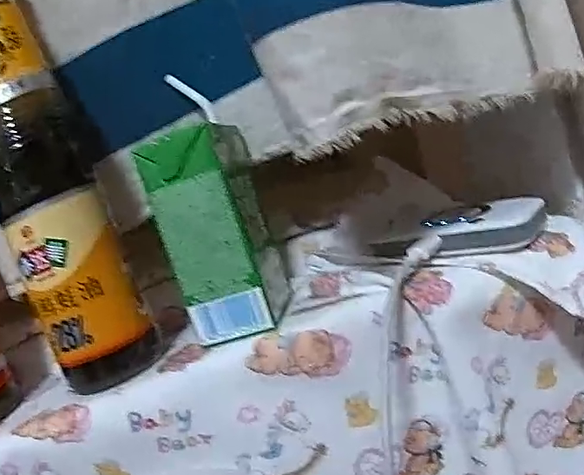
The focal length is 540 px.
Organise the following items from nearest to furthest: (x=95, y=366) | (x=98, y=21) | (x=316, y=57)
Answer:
(x=316, y=57)
(x=95, y=366)
(x=98, y=21)

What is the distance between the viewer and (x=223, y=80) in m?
0.30

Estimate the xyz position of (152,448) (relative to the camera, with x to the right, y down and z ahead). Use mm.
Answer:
(-70, 101, 240)

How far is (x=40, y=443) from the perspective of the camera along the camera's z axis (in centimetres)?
23.3

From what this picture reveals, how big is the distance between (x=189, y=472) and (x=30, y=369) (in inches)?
6.37

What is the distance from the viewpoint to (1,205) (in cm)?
24.4

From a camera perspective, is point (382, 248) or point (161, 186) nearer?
point (161, 186)

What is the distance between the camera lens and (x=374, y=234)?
0.33 m

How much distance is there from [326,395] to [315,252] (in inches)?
4.60

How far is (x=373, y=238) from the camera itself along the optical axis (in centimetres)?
32.2

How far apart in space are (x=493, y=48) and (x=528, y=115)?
0.227 ft

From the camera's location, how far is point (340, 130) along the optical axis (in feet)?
0.69

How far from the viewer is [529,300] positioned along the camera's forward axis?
259mm

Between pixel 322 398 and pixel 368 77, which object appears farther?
pixel 322 398

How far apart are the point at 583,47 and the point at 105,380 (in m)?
0.29

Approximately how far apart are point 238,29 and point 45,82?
0.11m

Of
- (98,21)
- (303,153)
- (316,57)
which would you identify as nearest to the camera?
(316,57)

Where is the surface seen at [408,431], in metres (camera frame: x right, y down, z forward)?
(0.063, 0.101, 0.264)

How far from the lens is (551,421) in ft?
0.91

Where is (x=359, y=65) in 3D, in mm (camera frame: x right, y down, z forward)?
(26, -70, 206)

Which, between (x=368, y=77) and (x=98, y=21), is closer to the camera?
(x=368, y=77)

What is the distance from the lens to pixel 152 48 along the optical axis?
0.30m

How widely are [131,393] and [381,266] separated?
0.15 metres
